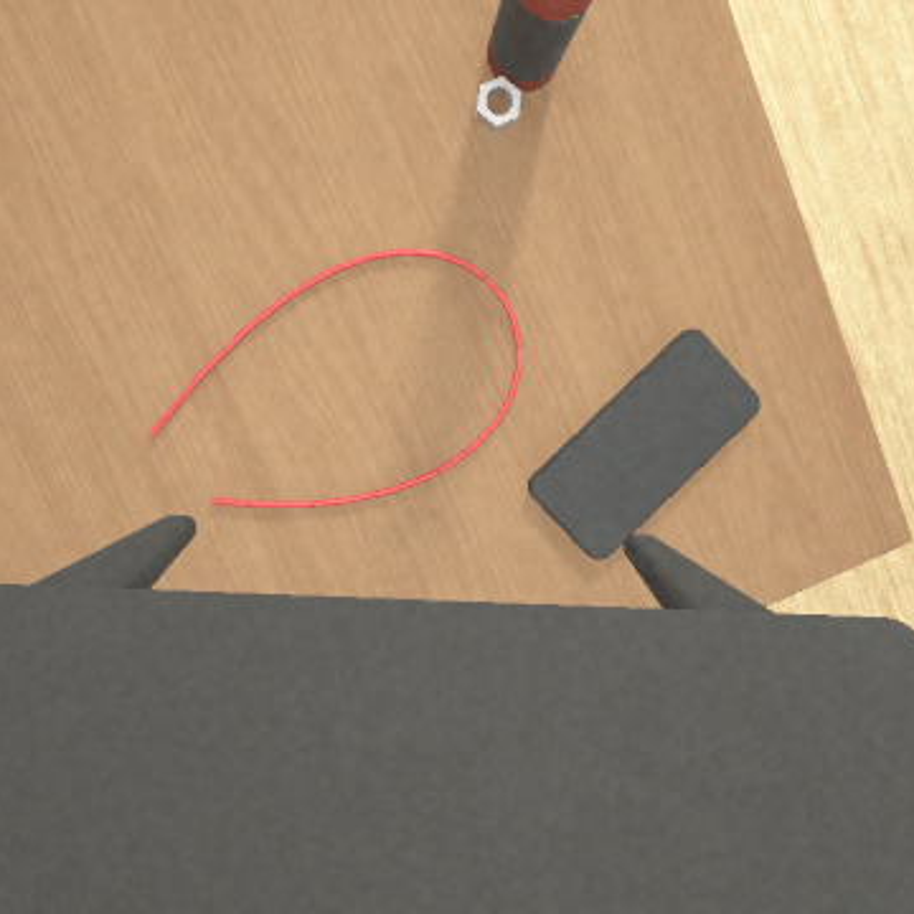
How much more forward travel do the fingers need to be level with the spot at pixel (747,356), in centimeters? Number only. 31.8
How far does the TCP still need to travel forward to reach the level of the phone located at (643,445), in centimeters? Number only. 29.6
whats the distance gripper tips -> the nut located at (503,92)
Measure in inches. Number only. 14.6
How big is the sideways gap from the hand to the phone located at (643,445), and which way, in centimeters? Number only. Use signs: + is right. 14.7
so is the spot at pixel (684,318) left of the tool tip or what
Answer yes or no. No.
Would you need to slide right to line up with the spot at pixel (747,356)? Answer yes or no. Yes.
